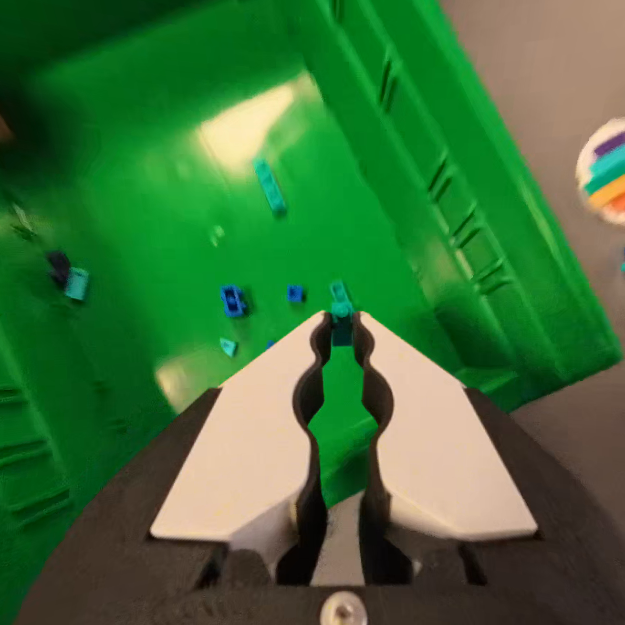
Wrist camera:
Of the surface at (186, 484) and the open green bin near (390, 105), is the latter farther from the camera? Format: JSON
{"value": true}
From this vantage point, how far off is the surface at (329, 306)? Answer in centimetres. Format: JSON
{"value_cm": 22.1}
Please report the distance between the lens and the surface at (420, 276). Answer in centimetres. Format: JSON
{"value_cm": 21.6}
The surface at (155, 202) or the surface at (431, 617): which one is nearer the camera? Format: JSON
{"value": "surface at (431, 617)"}
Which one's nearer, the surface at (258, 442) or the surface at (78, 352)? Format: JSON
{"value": "surface at (258, 442)"}
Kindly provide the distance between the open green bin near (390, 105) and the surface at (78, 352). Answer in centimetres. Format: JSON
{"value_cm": 19.7}
